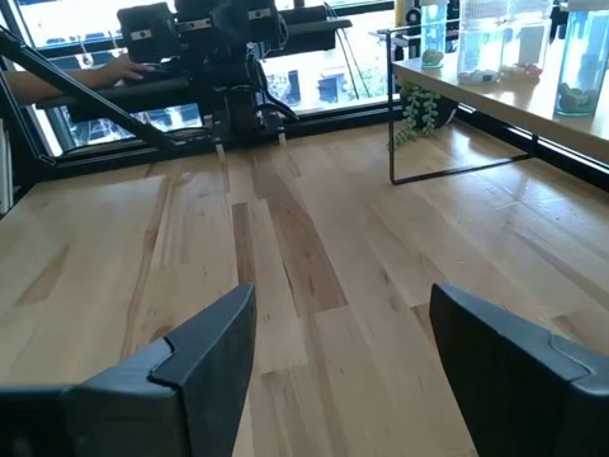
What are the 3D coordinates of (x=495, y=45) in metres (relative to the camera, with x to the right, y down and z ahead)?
(0.144, -0.139, 0.306)

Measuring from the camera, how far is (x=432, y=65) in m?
0.403

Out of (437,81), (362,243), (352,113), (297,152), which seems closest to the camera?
(437,81)

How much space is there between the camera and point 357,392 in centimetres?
26.6

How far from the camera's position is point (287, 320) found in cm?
33.1

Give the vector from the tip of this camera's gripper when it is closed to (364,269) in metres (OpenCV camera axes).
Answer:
(0.043, 0.019, 0.269)

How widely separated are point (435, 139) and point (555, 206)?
24.5 centimetres

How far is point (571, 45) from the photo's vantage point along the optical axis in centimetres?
22.4

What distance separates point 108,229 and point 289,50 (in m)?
0.735

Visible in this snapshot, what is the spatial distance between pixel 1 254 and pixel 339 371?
0.429 metres

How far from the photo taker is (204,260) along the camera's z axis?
1.378 ft

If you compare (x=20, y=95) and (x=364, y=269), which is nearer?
(x=364, y=269)

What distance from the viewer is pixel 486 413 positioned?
0.079m

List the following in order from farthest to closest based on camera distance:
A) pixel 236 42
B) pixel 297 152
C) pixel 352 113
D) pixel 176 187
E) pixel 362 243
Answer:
pixel 352 113 > pixel 297 152 > pixel 176 187 > pixel 236 42 > pixel 362 243

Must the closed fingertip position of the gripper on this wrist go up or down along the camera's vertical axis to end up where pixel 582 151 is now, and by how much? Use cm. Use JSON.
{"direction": "up", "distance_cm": 6.0}

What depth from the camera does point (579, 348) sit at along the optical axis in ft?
0.224

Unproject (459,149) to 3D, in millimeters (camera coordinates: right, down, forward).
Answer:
(229, -117, 600)

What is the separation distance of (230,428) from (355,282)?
11.31 inches

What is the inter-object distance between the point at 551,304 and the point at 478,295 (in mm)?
53

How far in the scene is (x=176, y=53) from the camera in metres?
0.513

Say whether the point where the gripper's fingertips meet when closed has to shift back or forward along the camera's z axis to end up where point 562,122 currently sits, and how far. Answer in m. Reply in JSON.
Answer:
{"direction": "forward", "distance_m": 0.122}

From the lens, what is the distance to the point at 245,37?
0.514 meters

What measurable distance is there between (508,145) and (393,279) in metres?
0.357

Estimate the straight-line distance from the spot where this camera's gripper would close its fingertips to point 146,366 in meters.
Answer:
0.058

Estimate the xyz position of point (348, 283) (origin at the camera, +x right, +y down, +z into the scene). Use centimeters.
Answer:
(3.9, 4.9, 36.4)

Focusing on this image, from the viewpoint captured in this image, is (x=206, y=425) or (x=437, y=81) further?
(x=437, y=81)

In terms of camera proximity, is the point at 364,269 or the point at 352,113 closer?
the point at 364,269
